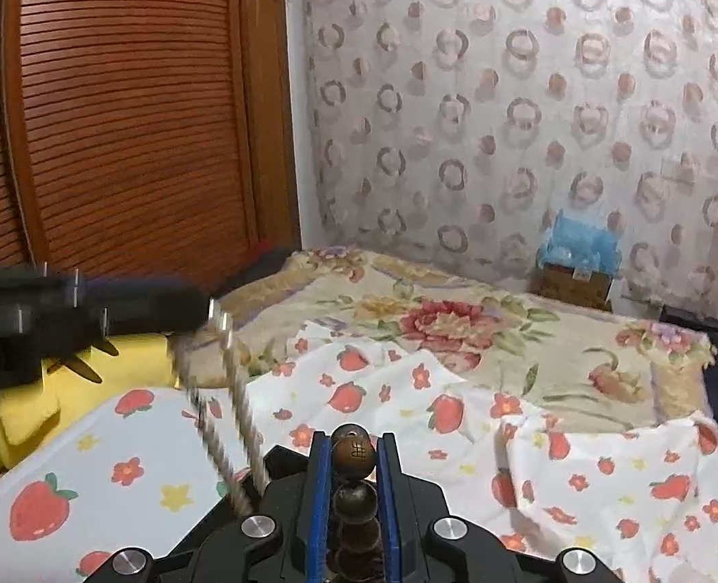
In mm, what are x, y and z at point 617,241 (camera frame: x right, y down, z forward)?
(1166, -260, 1638)

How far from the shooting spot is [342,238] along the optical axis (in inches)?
93.40

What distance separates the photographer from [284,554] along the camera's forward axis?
0.069m

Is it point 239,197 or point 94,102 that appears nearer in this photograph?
point 94,102

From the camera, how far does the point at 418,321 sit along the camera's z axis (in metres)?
1.131

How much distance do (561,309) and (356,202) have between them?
1.370m

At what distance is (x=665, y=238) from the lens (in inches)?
58.74

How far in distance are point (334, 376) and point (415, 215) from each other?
1.398 metres

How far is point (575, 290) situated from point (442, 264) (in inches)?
29.03

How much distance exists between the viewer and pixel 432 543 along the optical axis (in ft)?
0.229

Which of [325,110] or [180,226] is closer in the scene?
[180,226]

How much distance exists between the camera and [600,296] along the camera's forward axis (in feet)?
5.007

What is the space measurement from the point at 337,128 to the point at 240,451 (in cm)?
202.9

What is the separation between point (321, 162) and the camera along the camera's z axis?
2.236 meters

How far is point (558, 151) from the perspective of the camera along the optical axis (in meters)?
1.649

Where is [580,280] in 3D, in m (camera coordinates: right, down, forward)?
(0.904, -0.065, 1.549)

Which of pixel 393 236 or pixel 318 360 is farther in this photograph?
pixel 393 236
